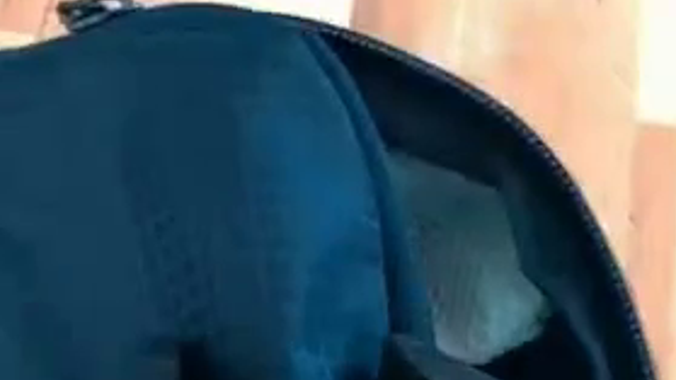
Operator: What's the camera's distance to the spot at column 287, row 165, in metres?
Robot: 0.112m
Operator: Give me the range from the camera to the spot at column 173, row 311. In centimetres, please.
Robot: 11.2cm
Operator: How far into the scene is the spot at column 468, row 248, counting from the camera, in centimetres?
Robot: 13.5cm
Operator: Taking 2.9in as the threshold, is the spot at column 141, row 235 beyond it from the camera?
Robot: yes
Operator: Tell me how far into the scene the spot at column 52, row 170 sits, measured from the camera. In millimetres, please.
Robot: 126mm
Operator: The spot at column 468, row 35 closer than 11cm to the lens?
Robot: no
